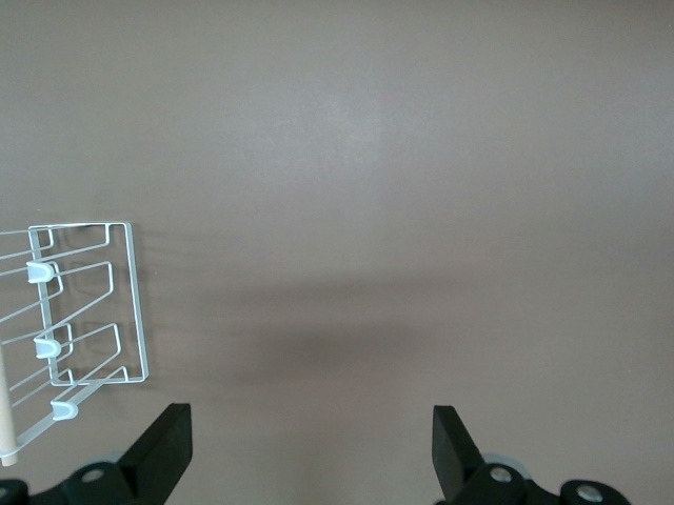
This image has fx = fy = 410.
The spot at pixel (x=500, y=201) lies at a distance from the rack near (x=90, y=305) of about 22.9 inches.
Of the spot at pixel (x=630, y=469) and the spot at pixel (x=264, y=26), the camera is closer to the spot at pixel (x=264, y=26).
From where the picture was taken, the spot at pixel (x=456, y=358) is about 23.0 inches away.
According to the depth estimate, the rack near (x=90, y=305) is 22.1 inches from the camera.
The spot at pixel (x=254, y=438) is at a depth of 23.7 inches.
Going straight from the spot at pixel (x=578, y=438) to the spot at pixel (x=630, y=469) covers 3.9 inches.
